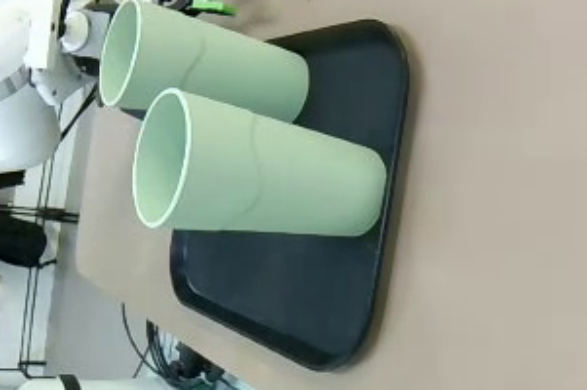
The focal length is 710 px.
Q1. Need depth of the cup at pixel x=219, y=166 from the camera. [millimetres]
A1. 405 millimetres

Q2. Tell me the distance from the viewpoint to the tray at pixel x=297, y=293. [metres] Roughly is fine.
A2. 0.57 metres

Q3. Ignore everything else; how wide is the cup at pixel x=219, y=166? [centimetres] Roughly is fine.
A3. 7 centimetres

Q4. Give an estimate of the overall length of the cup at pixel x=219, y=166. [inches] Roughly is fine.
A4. 7 inches

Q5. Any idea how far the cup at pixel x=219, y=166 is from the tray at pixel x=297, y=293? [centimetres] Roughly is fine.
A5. 19 centimetres

